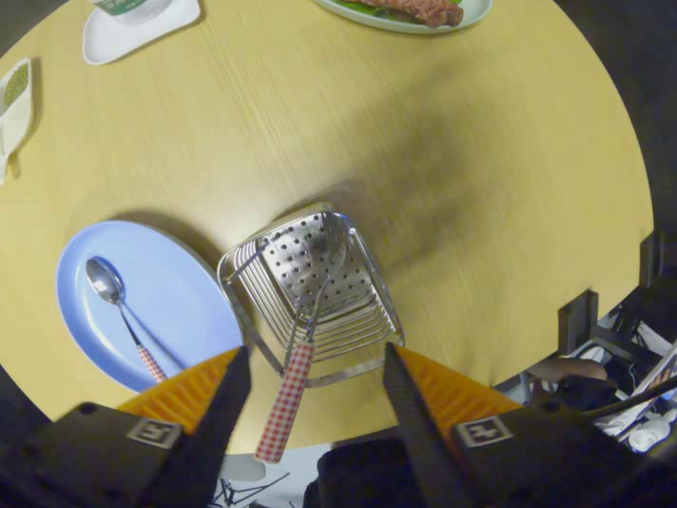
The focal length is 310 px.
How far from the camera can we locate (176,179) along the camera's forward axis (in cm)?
23.6

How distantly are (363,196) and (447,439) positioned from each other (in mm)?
211

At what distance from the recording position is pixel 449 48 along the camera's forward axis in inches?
8.63

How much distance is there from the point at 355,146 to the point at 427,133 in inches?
2.55

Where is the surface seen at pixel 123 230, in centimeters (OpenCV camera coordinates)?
(-18.5, -2.0, 22.2)

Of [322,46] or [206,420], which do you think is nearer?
[206,420]

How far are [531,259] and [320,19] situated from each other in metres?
0.336

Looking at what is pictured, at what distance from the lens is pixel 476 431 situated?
0.069 meters

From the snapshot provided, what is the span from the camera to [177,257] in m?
0.238

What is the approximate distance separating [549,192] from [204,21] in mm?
395

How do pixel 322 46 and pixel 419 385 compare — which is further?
pixel 322 46

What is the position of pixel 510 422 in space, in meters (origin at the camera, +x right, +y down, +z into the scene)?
(0.051, 0.059, 0.069)

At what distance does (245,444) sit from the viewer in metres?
0.312

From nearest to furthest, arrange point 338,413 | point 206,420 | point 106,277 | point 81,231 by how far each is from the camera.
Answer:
point 206,420 < point 81,231 < point 106,277 < point 338,413

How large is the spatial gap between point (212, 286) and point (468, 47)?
13.75 inches

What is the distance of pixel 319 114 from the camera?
232 mm

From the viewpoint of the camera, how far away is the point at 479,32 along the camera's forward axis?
0.214 m

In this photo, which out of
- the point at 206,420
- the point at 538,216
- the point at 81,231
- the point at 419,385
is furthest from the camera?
the point at 538,216

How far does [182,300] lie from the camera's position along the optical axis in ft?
0.830

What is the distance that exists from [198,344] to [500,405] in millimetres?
262

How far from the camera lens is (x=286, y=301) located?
10.30 inches

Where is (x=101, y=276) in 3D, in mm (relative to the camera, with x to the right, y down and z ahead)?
(-224, 29, 233)

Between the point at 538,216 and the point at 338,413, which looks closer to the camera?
the point at 538,216
